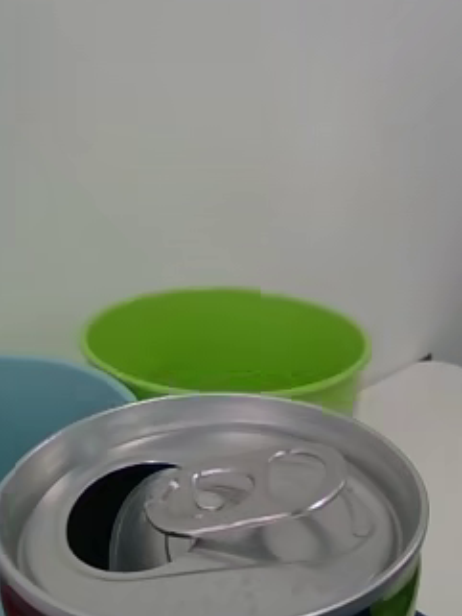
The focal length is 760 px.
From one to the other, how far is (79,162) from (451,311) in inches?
24.29

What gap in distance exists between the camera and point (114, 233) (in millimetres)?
559

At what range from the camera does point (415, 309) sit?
91.7 centimetres

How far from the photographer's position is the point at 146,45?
53.4cm

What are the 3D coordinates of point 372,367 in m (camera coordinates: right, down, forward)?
(0.166, 0.071, 0.883)

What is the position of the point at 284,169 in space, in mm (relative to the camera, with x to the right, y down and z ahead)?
(47, -120, 674)

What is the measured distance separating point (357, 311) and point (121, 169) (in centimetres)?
36.6

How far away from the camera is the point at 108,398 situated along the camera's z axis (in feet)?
1.191

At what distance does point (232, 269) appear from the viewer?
66.2cm

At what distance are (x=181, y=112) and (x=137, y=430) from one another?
0.474m

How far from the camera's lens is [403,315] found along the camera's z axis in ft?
2.960

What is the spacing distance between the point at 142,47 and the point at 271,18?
13.0 cm

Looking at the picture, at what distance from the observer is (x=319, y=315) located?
1.589 ft

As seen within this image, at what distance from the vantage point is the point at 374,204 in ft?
2.592

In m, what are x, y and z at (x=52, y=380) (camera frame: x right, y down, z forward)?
(-0.092, 0.038, 0.387)

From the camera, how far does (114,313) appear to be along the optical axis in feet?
1.532

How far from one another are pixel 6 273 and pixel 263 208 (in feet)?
0.824

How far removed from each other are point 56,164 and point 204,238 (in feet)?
0.510
